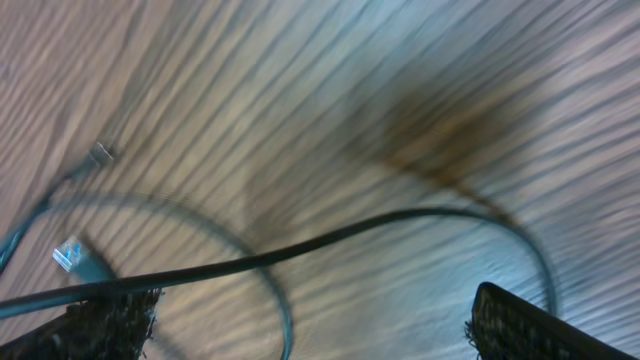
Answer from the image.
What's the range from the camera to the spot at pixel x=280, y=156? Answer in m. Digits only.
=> 0.146
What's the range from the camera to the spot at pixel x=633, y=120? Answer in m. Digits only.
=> 0.108
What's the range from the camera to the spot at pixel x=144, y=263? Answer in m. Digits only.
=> 0.188
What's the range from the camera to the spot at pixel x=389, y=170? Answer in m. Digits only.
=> 0.134
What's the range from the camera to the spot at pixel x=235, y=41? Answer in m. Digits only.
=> 0.137
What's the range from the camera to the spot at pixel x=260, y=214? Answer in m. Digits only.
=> 0.157
